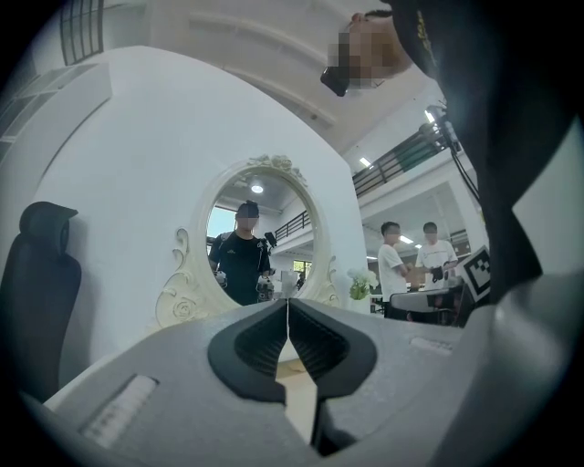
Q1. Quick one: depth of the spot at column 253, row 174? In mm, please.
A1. 561 mm

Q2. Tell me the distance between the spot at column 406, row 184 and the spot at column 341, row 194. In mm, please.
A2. 2351 mm

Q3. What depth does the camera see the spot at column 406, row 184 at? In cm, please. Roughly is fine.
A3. 210 cm

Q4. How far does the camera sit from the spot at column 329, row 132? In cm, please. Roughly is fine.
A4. 397 cm

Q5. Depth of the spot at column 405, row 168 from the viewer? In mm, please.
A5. 2261 mm

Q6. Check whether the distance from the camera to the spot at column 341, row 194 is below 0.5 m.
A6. no

